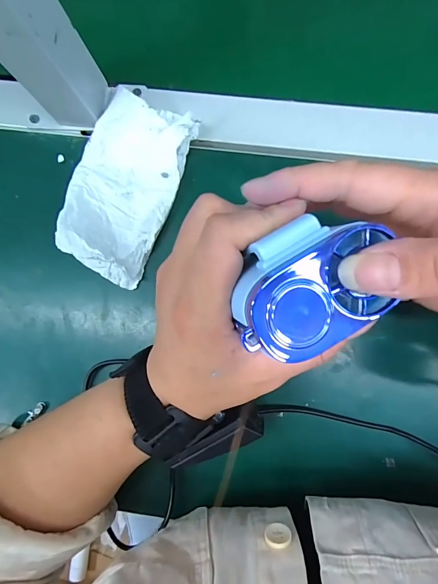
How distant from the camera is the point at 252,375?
0.527ft

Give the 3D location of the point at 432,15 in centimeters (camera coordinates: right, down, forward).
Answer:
(36.4, -46.9, 58.9)

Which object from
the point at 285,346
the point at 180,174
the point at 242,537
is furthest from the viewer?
the point at 180,174

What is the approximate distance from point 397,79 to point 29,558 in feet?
2.856

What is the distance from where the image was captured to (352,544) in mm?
169

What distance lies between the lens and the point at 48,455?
189 millimetres

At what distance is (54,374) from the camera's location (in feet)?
0.921

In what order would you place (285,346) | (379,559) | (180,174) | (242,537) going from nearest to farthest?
(285,346) < (379,559) < (242,537) < (180,174)

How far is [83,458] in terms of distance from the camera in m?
0.187

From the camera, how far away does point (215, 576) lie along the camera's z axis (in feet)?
0.539

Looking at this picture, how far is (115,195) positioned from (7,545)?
0.237 m

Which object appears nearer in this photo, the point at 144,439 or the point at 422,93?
the point at 144,439

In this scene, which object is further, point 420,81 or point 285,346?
point 420,81

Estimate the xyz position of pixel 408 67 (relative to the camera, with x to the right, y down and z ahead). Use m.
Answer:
(0.359, -0.422, 0.649)

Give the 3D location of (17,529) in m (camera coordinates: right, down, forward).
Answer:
(-0.113, 0.133, 0.187)

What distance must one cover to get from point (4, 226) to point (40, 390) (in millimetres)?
141

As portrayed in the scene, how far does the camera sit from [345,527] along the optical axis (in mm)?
179

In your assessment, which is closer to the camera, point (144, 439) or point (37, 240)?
point (144, 439)

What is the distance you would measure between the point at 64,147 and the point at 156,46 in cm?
48.7

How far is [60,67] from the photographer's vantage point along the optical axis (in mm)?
228

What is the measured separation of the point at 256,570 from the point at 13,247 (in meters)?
0.292

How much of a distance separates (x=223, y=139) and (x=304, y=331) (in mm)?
211

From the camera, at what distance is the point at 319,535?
0.179 m
